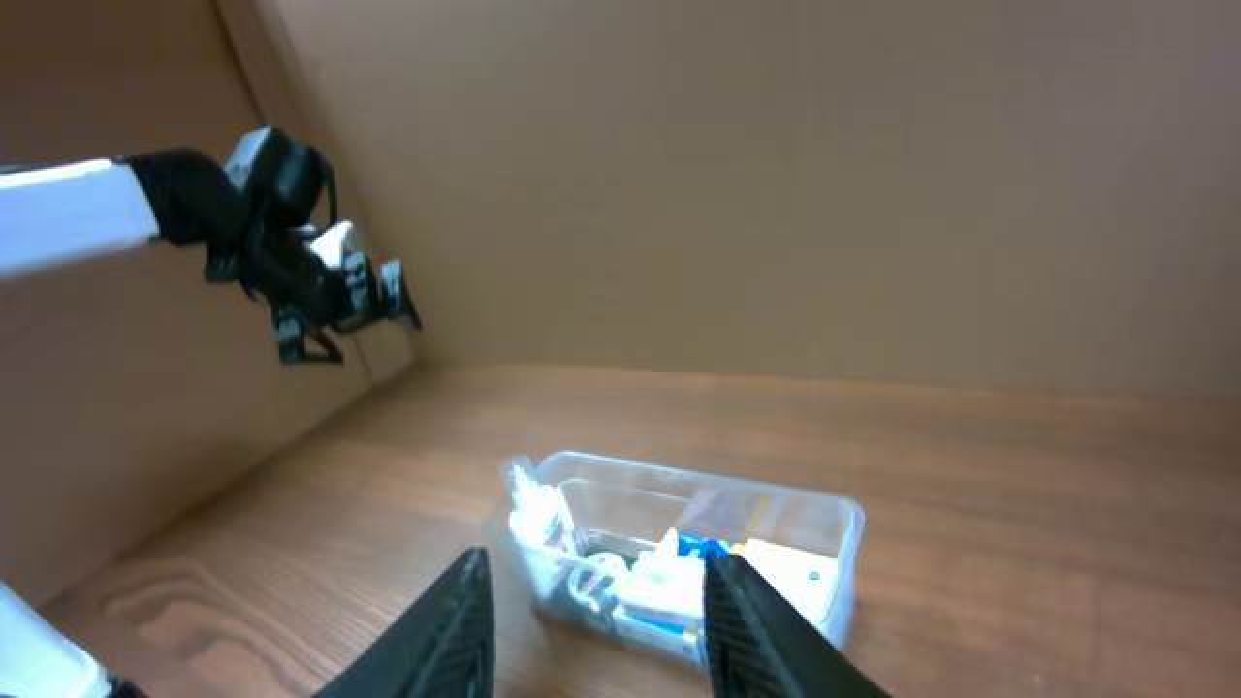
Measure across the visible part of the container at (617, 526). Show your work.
True size ≈ 15.4 cm
Edge pixels: (661, 652), (691, 472)
Size in pixels = √((691 − 661)² + (652 − 472)²) = 182 px
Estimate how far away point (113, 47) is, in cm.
87.7
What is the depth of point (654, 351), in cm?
99.5
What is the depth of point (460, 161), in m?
1.000
